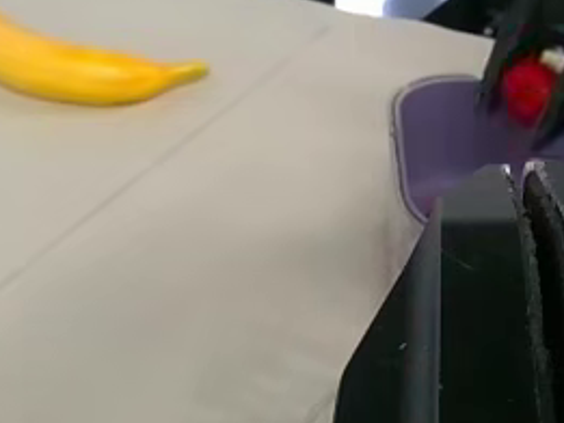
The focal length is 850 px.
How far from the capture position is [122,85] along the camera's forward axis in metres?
0.526

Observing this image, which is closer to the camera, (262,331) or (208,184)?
(262,331)

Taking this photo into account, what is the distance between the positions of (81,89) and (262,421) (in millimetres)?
274

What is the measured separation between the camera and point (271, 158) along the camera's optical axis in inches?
19.09

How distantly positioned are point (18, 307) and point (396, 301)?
0.334m

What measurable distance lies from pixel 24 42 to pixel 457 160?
282mm

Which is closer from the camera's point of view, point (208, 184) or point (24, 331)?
point (24, 331)

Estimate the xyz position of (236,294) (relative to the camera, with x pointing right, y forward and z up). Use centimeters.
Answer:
(-1.8, 38.6, -3.5)

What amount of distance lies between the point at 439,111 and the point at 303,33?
26.7cm

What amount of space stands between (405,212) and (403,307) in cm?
24.0

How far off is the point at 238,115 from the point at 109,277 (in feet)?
0.540

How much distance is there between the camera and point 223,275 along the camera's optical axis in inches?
15.58

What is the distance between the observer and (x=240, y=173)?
0.471 meters

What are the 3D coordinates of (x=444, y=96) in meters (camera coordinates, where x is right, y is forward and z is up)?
(0.076, 0.392, 0.054)

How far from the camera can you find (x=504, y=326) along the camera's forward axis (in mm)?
62

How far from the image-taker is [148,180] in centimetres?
46.4

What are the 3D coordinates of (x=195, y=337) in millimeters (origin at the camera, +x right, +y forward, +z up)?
(-33, 363, -50)

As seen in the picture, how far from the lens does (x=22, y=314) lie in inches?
14.83

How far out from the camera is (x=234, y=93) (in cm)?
55.3

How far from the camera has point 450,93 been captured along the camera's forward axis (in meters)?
0.393
